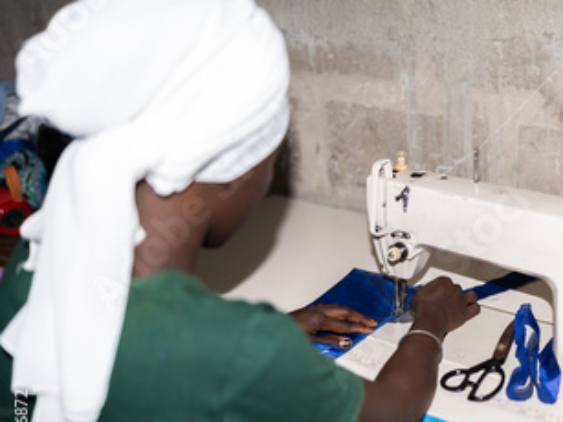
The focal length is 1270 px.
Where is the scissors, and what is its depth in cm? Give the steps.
Position in the image: (483, 371)
Opposite edges: (453, 391), (514, 325)
Size in pixels = √((514 − 453)² + (391 − 325)²) = 90 px
Actual size ≈ 12.5 cm
Depth = focal length × actual size / size in pixels = 1270 × 12.5 / 90 = 176.4 cm
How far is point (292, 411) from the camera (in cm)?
140.7
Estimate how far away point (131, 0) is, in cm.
142.4
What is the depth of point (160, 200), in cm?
145.6
